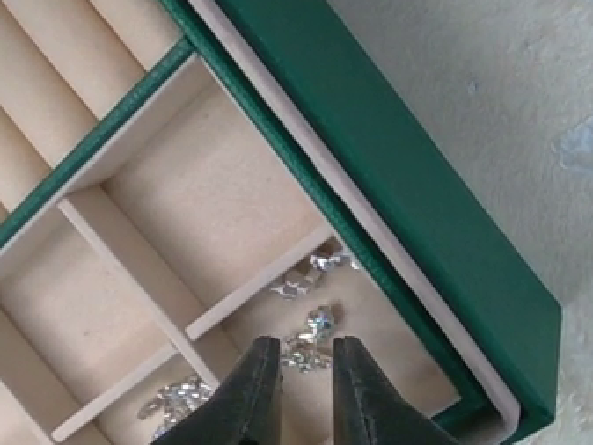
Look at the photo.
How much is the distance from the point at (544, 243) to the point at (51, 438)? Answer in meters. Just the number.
0.130
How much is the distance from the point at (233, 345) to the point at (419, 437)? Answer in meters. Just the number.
0.088
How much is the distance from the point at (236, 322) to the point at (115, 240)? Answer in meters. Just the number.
0.032
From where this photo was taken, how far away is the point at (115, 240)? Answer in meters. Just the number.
0.167
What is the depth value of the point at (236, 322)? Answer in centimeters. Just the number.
17.2
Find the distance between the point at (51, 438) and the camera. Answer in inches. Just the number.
7.2
